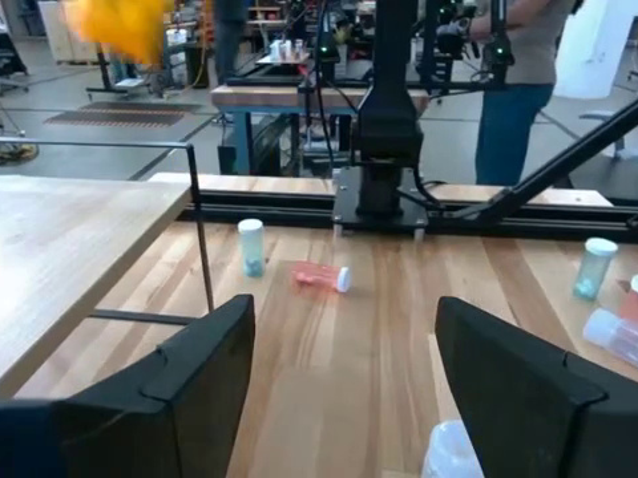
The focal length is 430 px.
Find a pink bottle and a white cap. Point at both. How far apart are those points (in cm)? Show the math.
Pink bottle: pixel (314, 274), depth: about 48.2 cm
White cap: pixel (602, 323), depth: about 37.6 cm
Difference across the image: about 25.7 cm
Depth difference = 48.2 - 37.6 = 10.6 cm
Straight-line distance = sqrt(difference across the image^2 + depth difference^2) = sqrt(25.7^2 + 10.6^2) = 27.8 cm
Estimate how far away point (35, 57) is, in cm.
538.5
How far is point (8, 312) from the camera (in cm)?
20.5
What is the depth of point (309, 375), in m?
0.36
